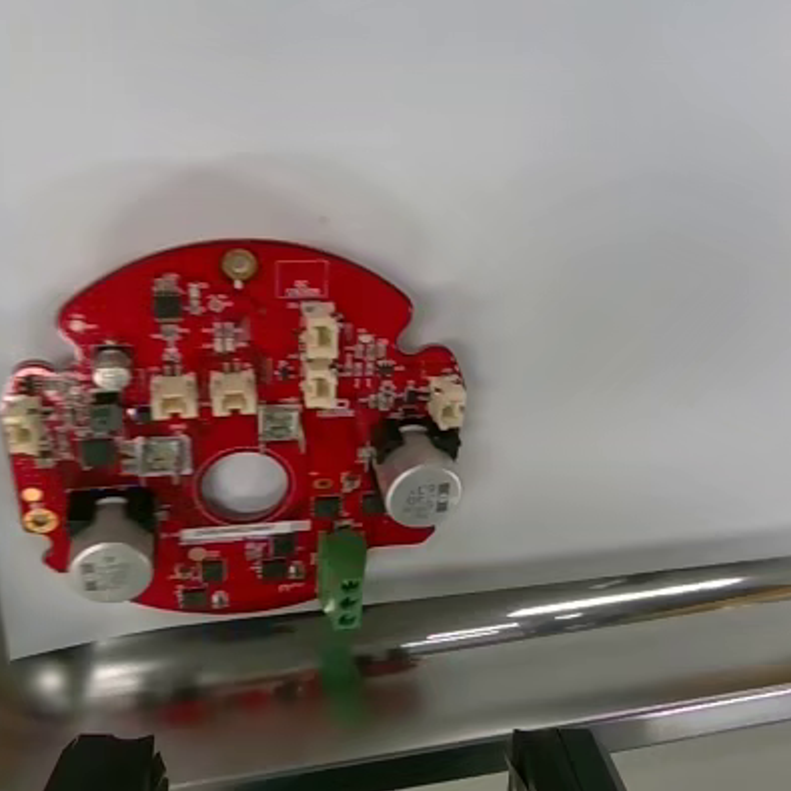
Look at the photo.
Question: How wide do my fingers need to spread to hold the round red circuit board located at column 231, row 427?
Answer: 0.089m.

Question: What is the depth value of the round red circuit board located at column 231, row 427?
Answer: 0.158m.

